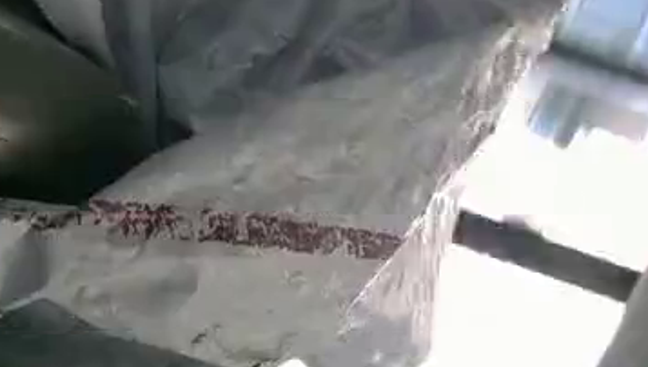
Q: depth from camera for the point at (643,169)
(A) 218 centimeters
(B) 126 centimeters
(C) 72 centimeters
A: (A)
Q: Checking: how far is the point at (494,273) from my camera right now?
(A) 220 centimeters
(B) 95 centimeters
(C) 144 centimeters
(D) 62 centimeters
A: (A)
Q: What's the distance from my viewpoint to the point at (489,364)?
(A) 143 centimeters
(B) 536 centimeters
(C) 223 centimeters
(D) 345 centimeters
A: (C)
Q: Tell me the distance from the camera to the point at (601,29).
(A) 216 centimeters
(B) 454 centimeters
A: (A)
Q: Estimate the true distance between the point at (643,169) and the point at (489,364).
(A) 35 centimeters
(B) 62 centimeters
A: (B)
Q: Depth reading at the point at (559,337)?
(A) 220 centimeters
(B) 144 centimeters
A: (A)
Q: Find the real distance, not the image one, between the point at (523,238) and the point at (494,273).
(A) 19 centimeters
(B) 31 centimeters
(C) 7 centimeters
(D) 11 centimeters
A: (D)
